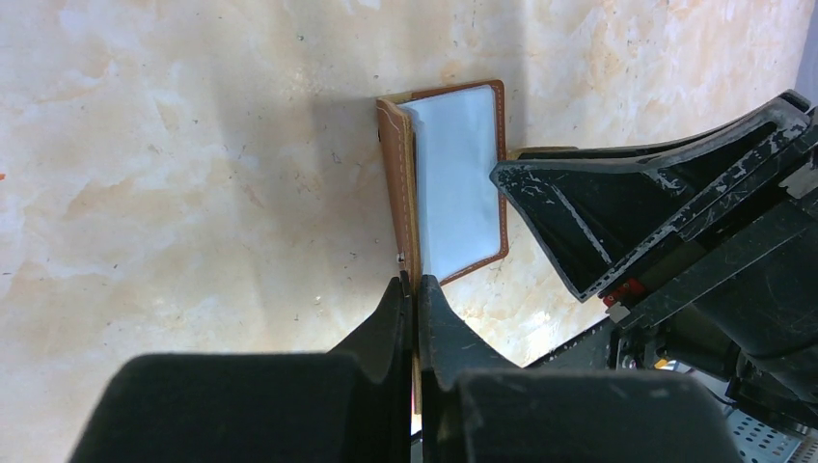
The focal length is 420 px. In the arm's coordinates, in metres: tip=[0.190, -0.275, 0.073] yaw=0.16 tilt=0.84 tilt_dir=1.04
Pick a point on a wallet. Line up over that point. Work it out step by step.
Wallet: at (441, 124)
Spot straight below the gripper: (341, 245)
Offset right in the image ≈ 0.053 m
Offset up in the image ≈ 0.056 m
Image right, in the arm's axes = (cos(yaw), sin(yaw)) = (cos(0.16), sin(0.16)) = (0.987, 0.159)
Image up, in the arm's axes = (-sin(yaw), cos(yaw)) = (-0.159, 0.987)
Move = offset right * image right + offset up * image up = 0.053 * (0.987, 0.159) + 0.056 * (-0.159, 0.987) = (0.043, 0.064) m
Goal = tip + move = (0.190, -0.275) + (0.043, 0.064) = (0.233, -0.211) m
Distance to move = sqrt(0.043^2 + 0.064^2) = 0.077 m
Lined up already (within 0.02 m)? 0.077 >= 0.02, so no
